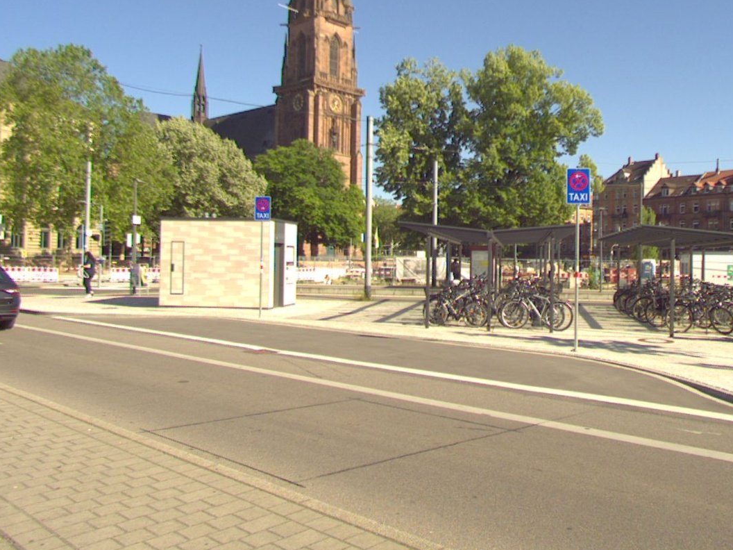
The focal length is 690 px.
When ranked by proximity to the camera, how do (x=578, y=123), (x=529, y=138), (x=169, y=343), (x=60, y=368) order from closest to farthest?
(x=60, y=368)
(x=169, y=343)
(x=529, y=138)
(x=578, y=123)

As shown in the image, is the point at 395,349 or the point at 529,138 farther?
the point at 529,138

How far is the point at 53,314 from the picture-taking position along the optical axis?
20.9m

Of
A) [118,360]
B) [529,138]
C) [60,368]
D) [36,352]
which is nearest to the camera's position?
[60,368]

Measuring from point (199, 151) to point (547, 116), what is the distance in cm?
3718

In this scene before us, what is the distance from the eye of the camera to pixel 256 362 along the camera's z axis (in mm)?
11452

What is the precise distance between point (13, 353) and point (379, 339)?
6.47 meters

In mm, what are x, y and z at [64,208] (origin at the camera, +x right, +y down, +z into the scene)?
(-30537, -6693, 74320)

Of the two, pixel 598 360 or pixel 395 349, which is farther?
pixel 395 349

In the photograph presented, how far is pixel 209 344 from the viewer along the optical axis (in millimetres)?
13859

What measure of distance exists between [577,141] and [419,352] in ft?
170

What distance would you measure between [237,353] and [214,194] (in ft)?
206

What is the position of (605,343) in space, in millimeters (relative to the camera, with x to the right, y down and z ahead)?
(5133, 1428, 14433)

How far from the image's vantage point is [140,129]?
65.6 m

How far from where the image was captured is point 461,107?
213ft

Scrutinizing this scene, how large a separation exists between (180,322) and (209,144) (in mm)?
59788

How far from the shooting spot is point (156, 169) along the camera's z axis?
72152 millimetres

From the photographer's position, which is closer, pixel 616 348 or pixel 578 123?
pixel 616 348

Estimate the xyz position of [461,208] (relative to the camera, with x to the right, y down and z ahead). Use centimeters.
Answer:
(866, -579, 6165)

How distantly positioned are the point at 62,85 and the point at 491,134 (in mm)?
38282

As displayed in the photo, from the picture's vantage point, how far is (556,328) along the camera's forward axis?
1684 cm

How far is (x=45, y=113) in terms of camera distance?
63376 millimetres

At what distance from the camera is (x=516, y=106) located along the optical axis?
59337mm
